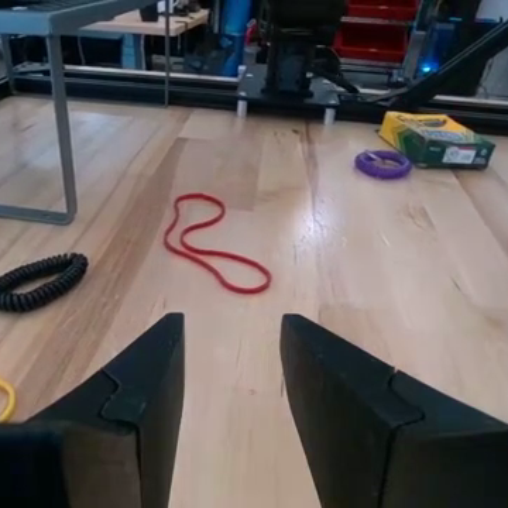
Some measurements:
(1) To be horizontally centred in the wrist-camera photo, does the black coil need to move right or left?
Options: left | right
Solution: right
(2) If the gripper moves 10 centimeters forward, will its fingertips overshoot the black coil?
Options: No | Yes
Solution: No
